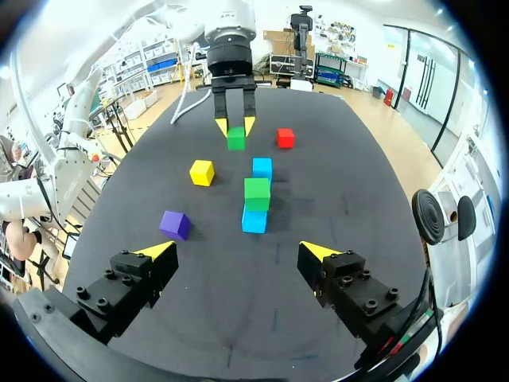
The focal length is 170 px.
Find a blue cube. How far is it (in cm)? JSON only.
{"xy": [253, 219], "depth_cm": 20.8}
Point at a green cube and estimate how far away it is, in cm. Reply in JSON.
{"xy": [257, 187], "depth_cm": 19.7}
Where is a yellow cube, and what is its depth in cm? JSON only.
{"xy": [202, 173], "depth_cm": 26.0}
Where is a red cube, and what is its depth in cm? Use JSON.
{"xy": [285, 134], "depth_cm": 32.1}
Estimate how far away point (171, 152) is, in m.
0.349
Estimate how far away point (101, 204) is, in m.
0.263
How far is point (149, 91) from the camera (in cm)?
267.2
